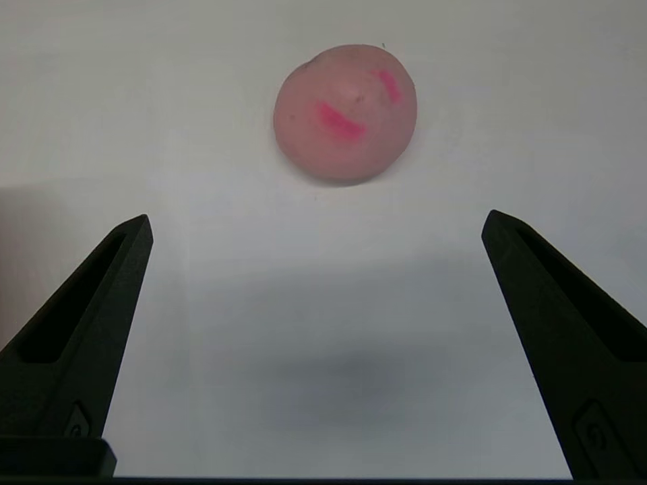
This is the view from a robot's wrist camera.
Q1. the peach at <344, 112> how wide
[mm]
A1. 69 millimetres

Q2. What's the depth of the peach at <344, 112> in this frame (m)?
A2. 0.189 metres

